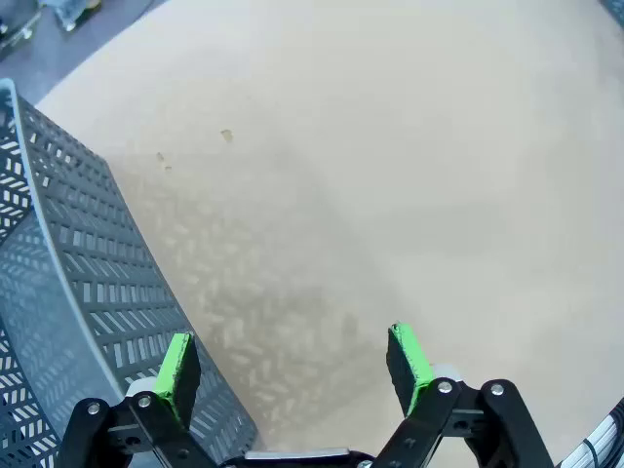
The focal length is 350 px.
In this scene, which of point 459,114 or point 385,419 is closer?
point 385,419

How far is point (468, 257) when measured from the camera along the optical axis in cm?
24.4

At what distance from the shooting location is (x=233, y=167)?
26.3cm

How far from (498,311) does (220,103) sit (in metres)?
0.274

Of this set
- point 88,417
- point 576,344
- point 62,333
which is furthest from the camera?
point 62,333

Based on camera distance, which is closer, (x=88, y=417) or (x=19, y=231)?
(x=88, y=417)

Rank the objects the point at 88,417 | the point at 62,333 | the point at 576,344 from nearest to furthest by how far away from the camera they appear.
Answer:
the point at 88,417 → the point at 576,344 → the point at 62,333

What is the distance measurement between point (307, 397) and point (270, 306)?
0.072 meters

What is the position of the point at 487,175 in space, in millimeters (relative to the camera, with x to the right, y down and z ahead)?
(137, -48, 251)

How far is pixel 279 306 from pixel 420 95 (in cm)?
19.9

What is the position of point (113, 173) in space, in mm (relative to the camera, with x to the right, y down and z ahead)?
(-172, -55, 270)

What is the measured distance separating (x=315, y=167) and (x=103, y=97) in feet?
0.725

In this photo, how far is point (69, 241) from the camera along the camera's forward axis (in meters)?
0.151

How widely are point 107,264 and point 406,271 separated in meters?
0.197

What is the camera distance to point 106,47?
11.40 inches

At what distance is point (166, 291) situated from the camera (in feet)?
0.809

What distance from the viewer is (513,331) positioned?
0.771ft

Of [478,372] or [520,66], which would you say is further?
[520,66]

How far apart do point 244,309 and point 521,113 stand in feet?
0.916

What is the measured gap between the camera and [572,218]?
0.794 feet

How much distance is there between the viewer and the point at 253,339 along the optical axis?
24.6 centimetres

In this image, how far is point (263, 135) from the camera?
26.5 cm

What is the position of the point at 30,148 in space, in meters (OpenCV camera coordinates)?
(-0.156, -0.049, 0.147)
